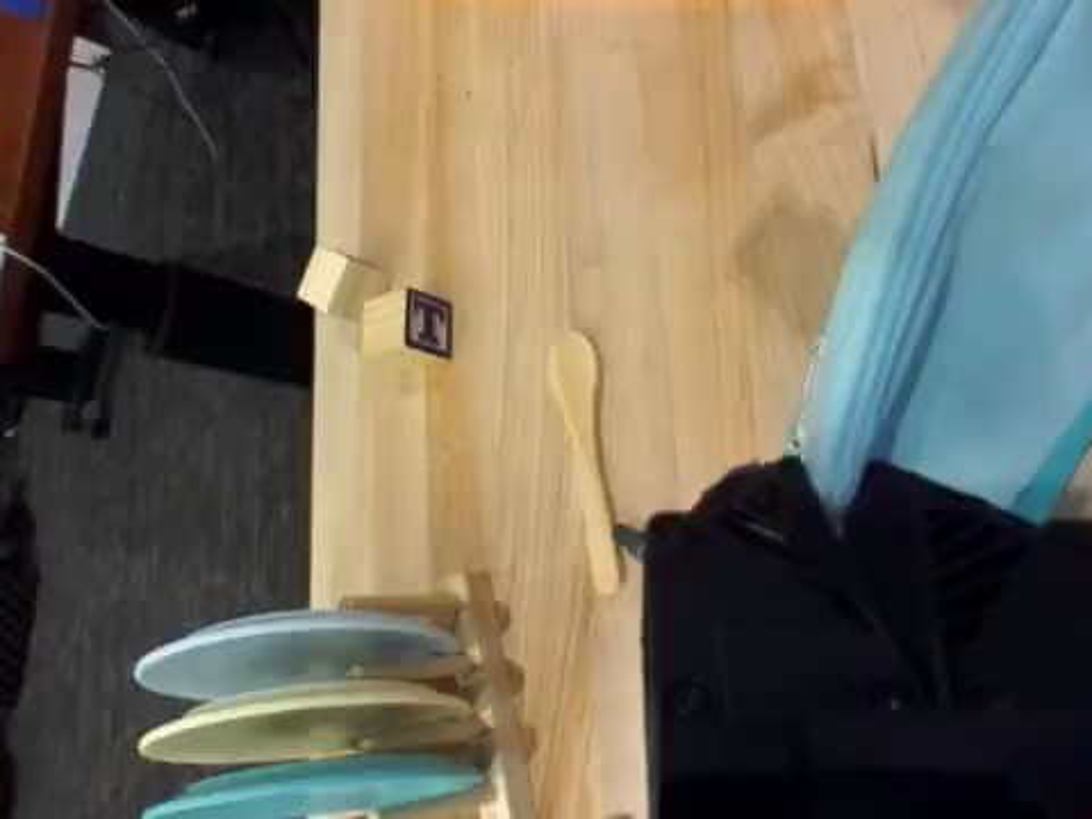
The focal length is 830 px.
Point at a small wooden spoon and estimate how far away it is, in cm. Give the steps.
Location: (574, 374)
Opposite edges: (569, 333), (597, 590)
Apparent size = sqrt((597 - 569)^2 + (590 - 333)^2) = 259 px
Real size: about 10.9 cm
Depth = focal length * real size / apparent size = 830 * 10.9 / 259 = 34.9 cm
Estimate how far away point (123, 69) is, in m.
2.72
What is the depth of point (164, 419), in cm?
222.8
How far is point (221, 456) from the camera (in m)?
2.05
